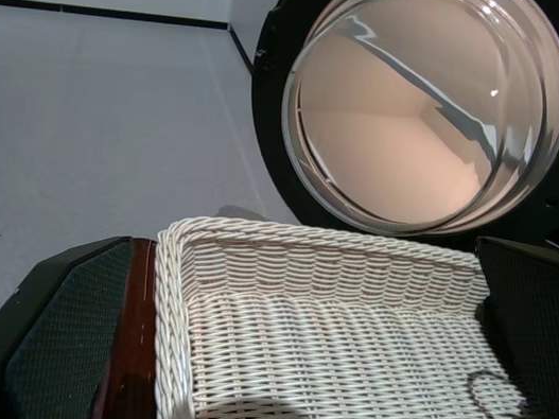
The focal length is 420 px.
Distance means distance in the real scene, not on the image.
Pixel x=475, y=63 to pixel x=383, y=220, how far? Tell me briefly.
I get 19.1 centimetres.

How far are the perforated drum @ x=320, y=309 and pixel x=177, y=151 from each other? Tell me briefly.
I can't find the perforated drum in this picture.

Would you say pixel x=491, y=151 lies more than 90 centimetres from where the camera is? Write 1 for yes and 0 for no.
0

